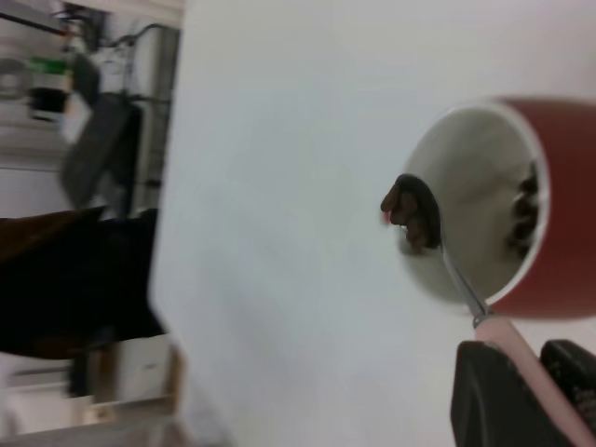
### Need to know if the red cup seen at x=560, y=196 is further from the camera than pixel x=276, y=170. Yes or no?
no

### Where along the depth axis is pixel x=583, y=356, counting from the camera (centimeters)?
11.3 cm

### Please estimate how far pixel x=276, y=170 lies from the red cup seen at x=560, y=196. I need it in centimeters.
37.8 cm

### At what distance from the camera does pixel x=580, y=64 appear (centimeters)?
27.6 cm

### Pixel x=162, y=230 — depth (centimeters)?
86.7 cm

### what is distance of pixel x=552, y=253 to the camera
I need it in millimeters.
191 mm

